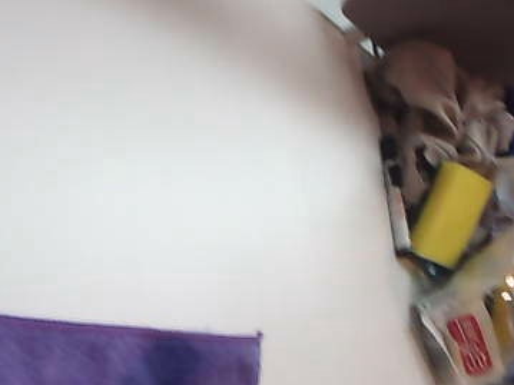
### wondering how long the yellow block at (460, 195) is
9.9 centimetres

### Quick one: depth of the yellow block at (460, 195)?
67.9 centimetres

